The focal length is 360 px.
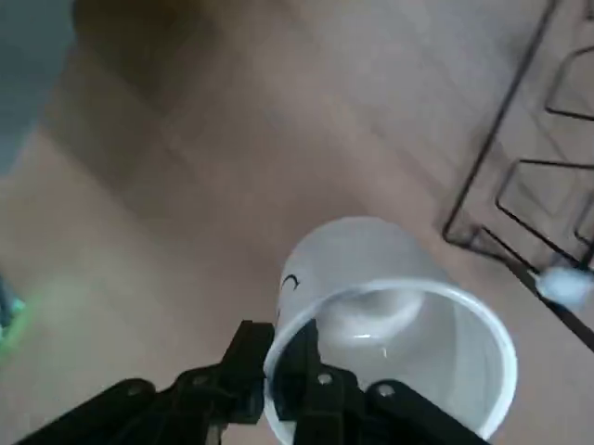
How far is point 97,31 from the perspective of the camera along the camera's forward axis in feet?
1.134

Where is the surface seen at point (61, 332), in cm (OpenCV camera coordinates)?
(-32.0, 14.3, 47.8)

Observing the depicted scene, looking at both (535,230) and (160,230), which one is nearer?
(535,230)

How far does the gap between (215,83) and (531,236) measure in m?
0.334

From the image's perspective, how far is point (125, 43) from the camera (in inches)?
13.57

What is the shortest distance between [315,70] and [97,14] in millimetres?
217

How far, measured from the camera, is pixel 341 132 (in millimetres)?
337

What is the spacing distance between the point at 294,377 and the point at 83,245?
40.8cm

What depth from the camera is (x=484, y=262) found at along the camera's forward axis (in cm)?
35.3

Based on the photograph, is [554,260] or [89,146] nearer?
[554,260]

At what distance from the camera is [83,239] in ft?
1.394

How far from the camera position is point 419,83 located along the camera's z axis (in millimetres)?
313

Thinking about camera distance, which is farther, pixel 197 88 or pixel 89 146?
pixel 89 146

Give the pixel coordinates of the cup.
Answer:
(400, 314)

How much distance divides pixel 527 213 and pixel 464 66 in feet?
0.482

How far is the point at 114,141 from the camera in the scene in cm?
37.9

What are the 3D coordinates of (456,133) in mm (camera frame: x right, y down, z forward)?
(140, -83, 321)

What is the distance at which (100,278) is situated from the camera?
1.439ft
